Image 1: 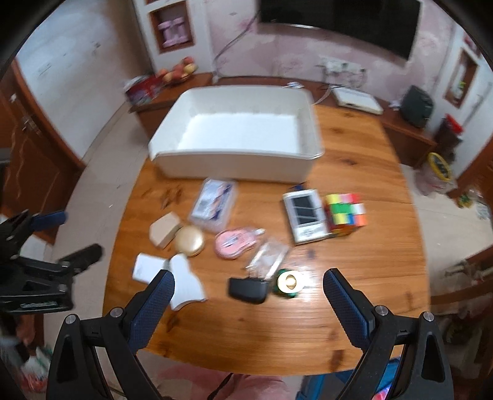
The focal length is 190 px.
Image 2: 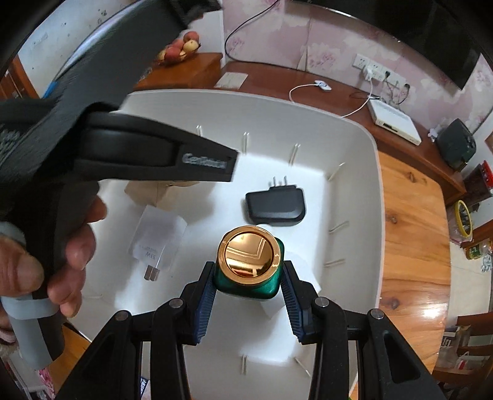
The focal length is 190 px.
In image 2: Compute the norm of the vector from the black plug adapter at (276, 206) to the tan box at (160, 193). Approximately 118 millimeters
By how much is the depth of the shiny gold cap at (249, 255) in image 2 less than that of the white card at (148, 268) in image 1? 171 millimeters
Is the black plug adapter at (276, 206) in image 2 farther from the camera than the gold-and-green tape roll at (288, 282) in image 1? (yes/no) No
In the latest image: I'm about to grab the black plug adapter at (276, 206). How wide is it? Approximately 40 millimeters
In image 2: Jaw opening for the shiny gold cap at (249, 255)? Approximately 31 millimeters
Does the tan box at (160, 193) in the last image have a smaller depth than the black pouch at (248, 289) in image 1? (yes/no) Yes
